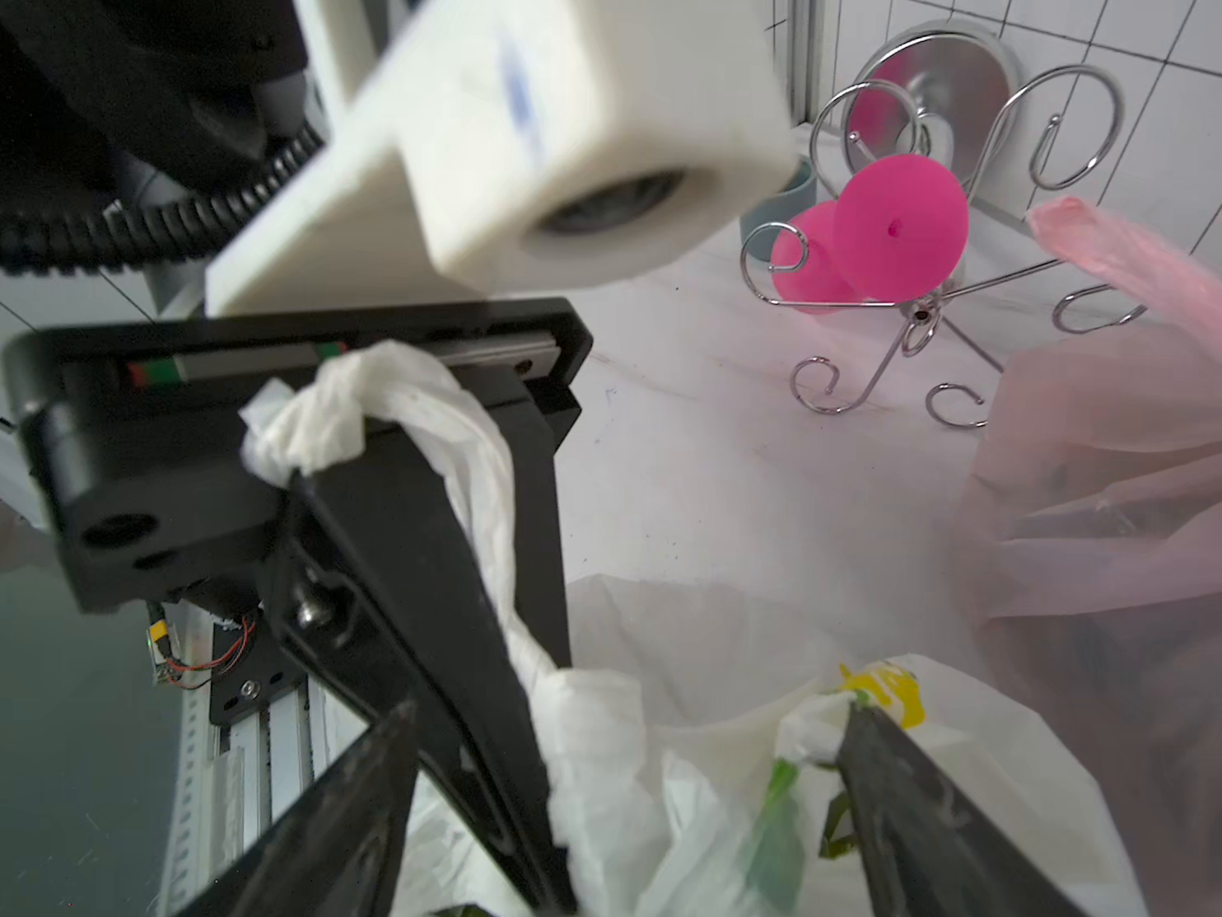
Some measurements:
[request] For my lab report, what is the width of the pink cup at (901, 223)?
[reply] about 7.5 cm
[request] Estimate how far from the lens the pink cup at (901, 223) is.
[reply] about 32.1 cm
